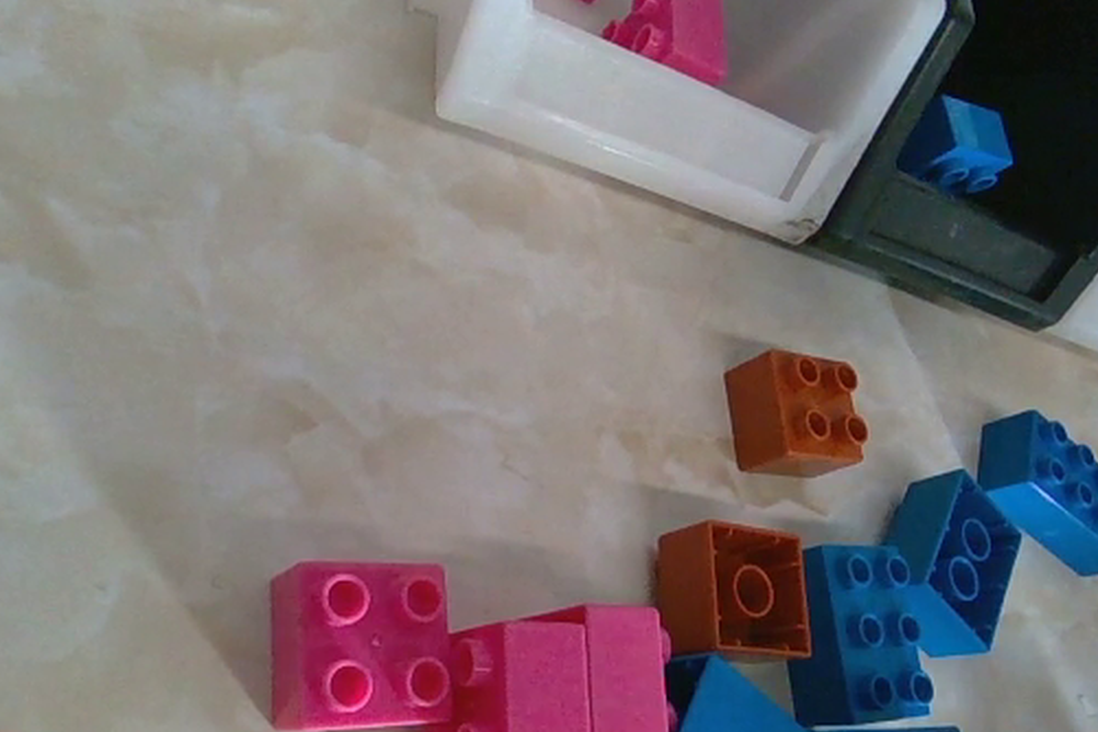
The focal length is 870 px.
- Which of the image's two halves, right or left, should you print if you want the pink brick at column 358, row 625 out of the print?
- right
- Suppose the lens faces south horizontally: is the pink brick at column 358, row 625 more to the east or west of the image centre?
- east
